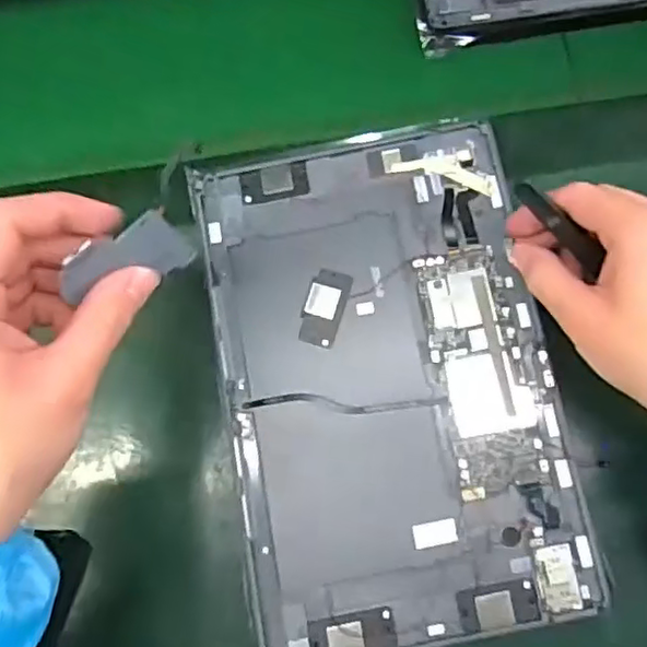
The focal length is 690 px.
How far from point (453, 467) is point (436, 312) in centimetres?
7.8

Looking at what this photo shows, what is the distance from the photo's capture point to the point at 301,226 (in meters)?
0.376

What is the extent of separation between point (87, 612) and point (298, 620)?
12.0cm

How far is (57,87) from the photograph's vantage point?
0.454 metres

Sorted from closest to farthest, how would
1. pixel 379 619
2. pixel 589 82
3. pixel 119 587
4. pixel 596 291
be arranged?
1. pixel 596 291
2. pixel 379 619
3. pixel 119 587
4. pixel 589 82

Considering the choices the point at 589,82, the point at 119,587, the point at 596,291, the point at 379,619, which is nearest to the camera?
the point at 596,291

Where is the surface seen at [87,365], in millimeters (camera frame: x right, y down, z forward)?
(-87, 15, 268)

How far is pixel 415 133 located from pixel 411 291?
90 mm

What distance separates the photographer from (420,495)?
350 millimetres

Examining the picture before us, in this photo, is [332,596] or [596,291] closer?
[596,291]

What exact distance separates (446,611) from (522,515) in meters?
0.058

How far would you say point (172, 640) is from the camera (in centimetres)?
37.3

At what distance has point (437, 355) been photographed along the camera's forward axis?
35.6 centimetres

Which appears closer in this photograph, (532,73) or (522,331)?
(522,331)

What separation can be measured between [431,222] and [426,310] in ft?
0.159

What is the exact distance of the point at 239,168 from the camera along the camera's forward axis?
385 mm

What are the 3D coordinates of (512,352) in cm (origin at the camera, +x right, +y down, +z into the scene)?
(9.7, 1.5, 35.1)

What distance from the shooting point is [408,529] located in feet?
1.145

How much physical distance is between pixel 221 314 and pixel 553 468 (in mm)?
186

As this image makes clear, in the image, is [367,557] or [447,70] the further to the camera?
[447,70]

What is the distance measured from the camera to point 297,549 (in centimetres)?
35.3

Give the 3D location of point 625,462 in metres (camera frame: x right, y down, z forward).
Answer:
(0.155, 0.071, 0.349)

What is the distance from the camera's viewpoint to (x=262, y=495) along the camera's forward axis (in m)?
0.357
